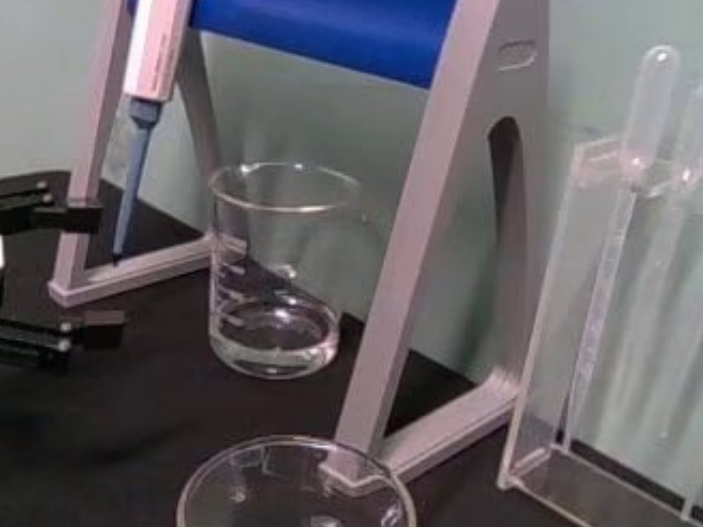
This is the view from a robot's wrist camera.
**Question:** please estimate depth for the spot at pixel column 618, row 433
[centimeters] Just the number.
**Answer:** 48.3

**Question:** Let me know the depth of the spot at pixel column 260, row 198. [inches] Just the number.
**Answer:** 21.6

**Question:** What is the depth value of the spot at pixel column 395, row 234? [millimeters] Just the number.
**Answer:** 393

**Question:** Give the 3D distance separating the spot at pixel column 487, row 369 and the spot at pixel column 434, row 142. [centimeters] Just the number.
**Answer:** 20.8

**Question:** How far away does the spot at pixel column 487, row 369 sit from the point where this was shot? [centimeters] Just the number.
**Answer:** 54.3

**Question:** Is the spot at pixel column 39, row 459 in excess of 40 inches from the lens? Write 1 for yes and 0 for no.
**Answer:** 0

